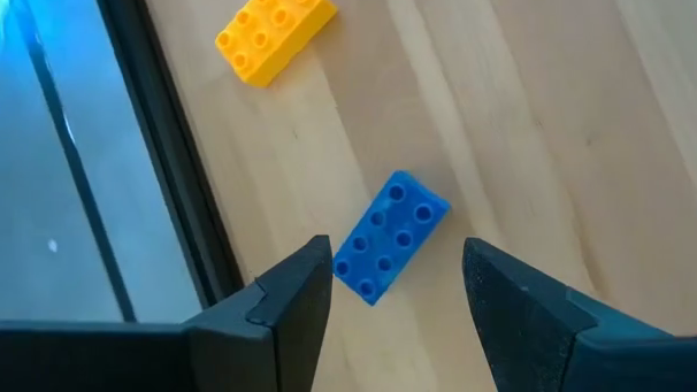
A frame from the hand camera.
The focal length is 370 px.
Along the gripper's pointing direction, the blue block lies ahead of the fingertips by 69 millimeters.
